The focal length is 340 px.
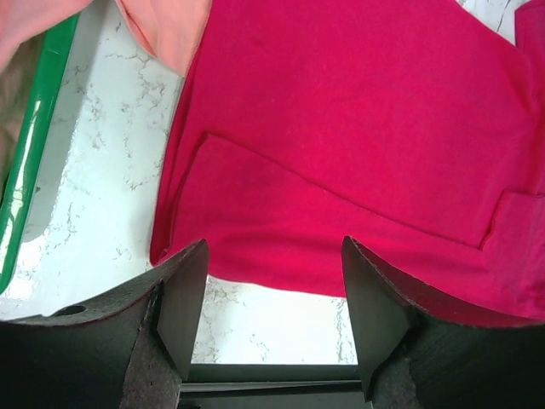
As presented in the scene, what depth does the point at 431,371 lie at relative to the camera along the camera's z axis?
64 mm

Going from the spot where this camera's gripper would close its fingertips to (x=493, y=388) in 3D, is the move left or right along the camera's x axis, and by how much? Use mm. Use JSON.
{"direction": "right", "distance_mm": 35}

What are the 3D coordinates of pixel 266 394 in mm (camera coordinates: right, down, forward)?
(-12, 204, 359)

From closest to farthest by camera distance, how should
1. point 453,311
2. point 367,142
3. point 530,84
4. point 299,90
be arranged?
point 453,311 < point 299,90 < point 367,142 < point 530,84

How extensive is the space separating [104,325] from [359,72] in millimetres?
322

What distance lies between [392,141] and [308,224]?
13.0 centimetres

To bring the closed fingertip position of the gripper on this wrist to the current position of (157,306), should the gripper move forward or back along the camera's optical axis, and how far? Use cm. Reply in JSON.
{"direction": "back", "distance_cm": 6.2}

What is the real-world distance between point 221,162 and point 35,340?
9.53 inches

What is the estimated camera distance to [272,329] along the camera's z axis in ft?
1.131

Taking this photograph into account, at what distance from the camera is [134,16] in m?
0.191

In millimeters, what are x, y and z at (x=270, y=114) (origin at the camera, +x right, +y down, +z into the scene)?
(-6, -80, 293)

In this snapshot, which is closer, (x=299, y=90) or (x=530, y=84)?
(x=299, y=90)

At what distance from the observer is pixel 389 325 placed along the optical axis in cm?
8.8

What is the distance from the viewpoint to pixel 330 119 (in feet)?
1.050

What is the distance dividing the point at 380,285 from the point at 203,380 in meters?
0.291

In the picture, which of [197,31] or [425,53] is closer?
[197,31]

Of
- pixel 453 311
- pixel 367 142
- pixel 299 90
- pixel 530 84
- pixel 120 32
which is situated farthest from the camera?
pixel 530 84

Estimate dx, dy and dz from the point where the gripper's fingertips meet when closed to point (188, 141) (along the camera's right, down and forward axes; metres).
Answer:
(-0.069, -0.070, 0.117)

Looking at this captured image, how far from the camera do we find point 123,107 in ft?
0.801

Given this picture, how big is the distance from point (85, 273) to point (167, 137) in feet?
0.405

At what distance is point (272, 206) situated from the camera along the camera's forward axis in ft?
1.017

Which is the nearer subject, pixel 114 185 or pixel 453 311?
pixel 453 311

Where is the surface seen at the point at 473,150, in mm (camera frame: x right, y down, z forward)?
(247, -70, 417)

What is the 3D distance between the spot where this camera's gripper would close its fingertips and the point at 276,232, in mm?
169

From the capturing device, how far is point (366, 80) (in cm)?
32.7

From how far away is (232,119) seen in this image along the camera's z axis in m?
0.278
